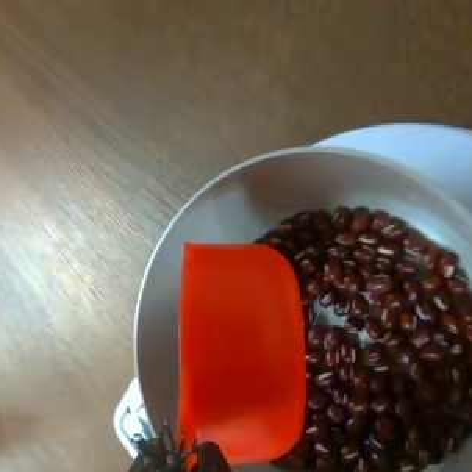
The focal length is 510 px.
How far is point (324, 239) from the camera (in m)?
0.180
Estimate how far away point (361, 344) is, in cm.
17.3
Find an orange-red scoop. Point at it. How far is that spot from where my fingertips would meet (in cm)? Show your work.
Where the fingertips would meet: pixel (188, 466), depth ≈ 9.5 cm
Orange-red scoop: pixel (241, 302), depth ≈ 11.2 cm
Ahead = object depth − fingertip depth = 11.2 − 9.5 = 1.7 cm
Right of the fingertips ≈ 1.2 cm
Down from the fingertips ≈ -3.0 cm
Straight-line distance = √(ahead² + right² + down²) = √(1.7² + 1.2² + (-3.0)²) = 3.7 cm
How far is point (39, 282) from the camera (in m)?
0.348
